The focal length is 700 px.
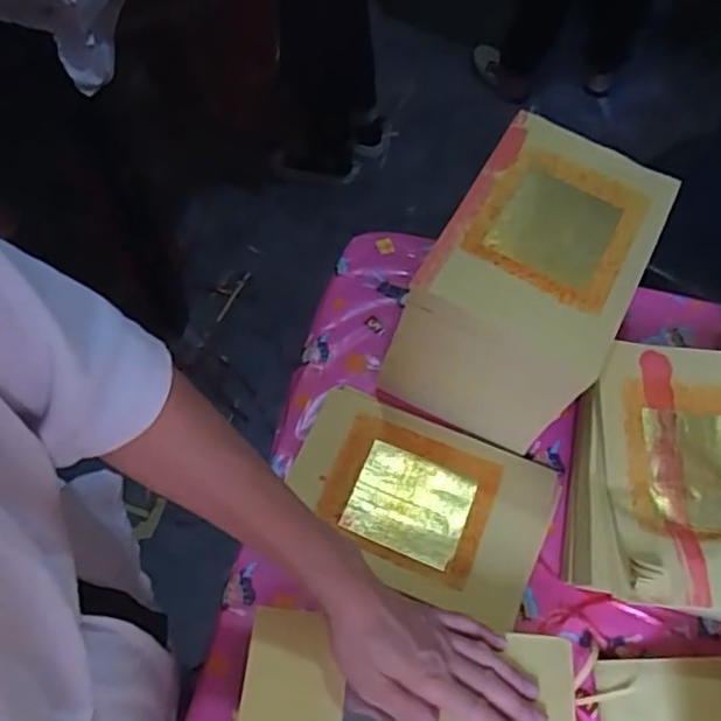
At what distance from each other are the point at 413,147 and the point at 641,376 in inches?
52.85

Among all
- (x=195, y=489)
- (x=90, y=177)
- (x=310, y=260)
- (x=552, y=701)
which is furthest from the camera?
(x=310, y=260)

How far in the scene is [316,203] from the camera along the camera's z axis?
1.81 meters

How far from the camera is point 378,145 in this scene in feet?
5.99

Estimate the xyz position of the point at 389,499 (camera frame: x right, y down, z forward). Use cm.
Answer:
(2.6, 12.8, 64.3)

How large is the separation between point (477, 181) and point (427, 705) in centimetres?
40.8

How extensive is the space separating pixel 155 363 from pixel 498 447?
380mm

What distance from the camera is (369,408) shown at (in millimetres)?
689

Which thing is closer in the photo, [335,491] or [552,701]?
[552,701]

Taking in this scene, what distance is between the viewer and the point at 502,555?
0.63m

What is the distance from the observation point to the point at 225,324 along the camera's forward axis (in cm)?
166.5

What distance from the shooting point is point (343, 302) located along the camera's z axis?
76.3 centimetres

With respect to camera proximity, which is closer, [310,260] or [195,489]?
[195,489]

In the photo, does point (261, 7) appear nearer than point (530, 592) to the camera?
No

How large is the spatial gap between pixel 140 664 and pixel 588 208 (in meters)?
0.50

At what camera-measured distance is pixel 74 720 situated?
0.36 meters

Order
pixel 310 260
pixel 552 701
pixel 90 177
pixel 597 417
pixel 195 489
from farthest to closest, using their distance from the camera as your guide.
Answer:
1. pixel 310 260
2. pixel 90 177
3. pixel 597 417
4. pixel 552 701
5. pixel 195 489

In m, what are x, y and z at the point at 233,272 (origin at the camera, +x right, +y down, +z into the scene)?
(-0.304, -0.211, 1.679)

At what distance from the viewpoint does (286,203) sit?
5.929 feet

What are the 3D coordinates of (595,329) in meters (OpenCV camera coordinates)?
(0.179, -0.024, 0.533)

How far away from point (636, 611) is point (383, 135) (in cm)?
146.6

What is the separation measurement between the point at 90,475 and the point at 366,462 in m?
0.24

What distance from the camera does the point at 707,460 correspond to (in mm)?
575
